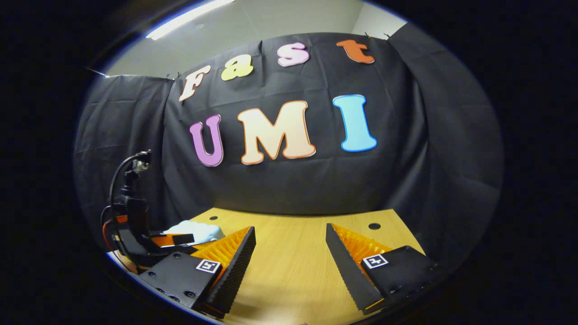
What's the distance to point (x=292, y=207) from the camera position?
That's 73.7 centimetres.
Kindly provide the distance between point (x=397, y=188) and point (x=221, y=81).
129.6 centimetres
For this image, is point (x=291, y=88) less than 100 centimetres away from the camera?
Yes
i need the depth for point (x=235, y=174)
75.0 centimetres, roughly.
i need the depth for point (x=221, y=81)
71.8 centimetres.
Depth of point (x=190, y=155) from the viewer?
About 79.4 centimetres from the camera.
distance camera point (x=397, y=188)
I'd say 62.7 centimetres.
